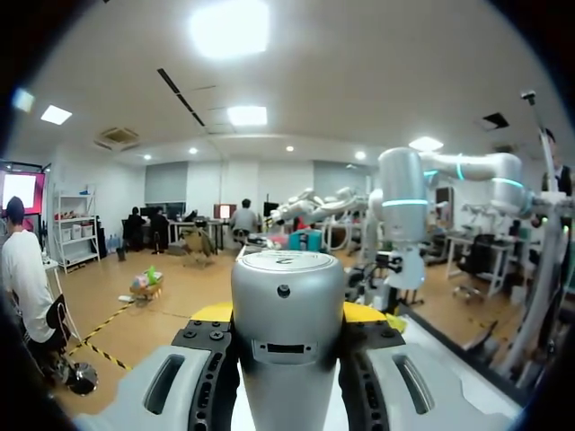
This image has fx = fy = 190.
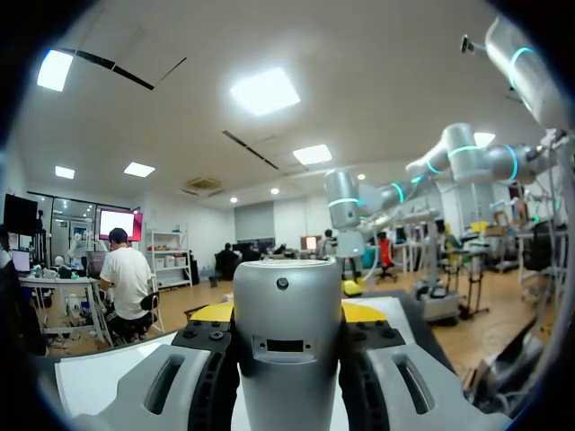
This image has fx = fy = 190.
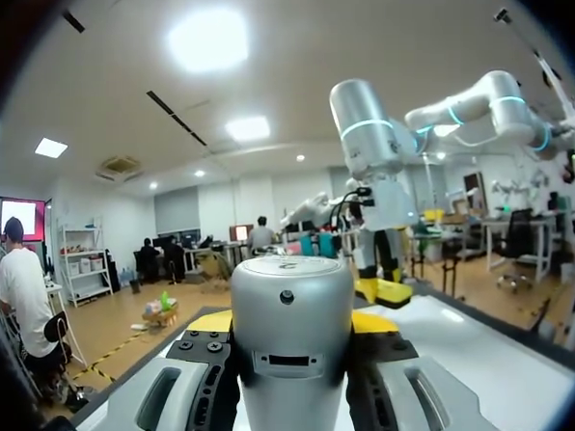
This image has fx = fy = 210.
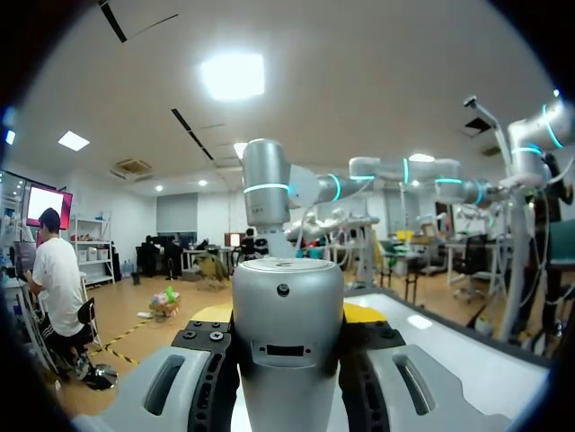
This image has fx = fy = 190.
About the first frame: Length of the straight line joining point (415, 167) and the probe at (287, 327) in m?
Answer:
0.37 m
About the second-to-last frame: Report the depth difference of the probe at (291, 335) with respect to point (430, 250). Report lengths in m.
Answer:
-3.16 m
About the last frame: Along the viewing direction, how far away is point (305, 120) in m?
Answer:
2.46 m
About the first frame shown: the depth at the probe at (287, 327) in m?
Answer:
0.06 m
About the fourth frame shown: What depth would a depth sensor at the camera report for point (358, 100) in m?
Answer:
1.93 m
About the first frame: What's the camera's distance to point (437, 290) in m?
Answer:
2.05 m
